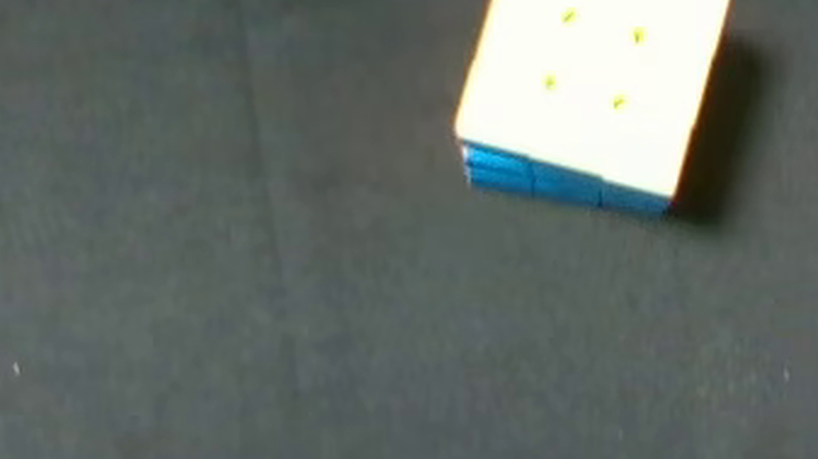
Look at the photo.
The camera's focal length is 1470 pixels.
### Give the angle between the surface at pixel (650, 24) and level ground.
4 degrees

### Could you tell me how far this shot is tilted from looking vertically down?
8 degrees

